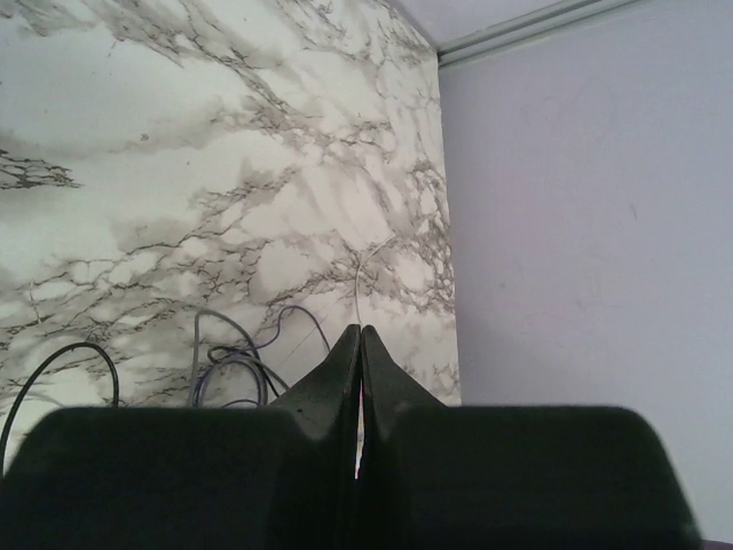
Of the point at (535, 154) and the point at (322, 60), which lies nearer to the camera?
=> The point at (322, 60).
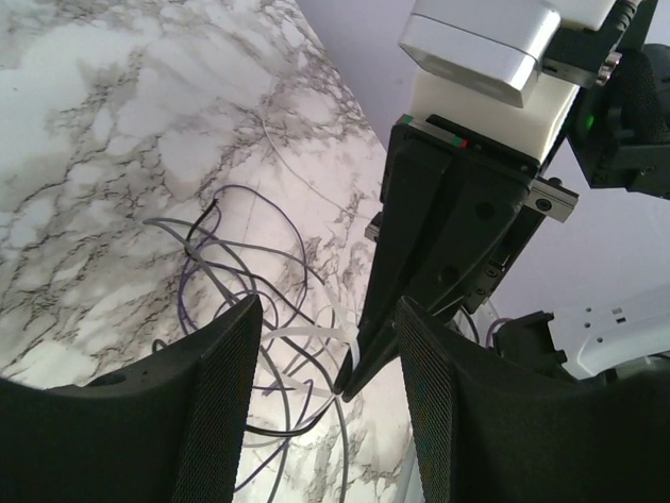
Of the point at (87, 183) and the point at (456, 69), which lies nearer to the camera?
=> The point at (456, 69).
